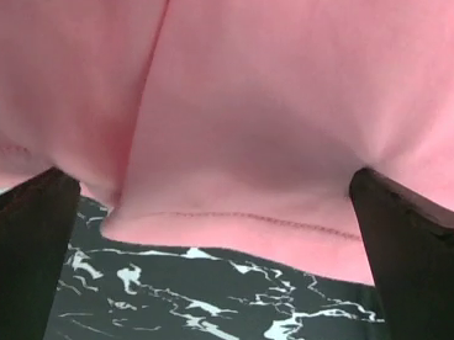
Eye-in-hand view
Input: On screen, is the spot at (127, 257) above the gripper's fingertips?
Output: No.
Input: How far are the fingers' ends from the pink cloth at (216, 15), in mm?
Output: It measures 58 mm.
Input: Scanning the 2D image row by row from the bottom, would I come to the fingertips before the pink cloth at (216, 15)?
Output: Yes.
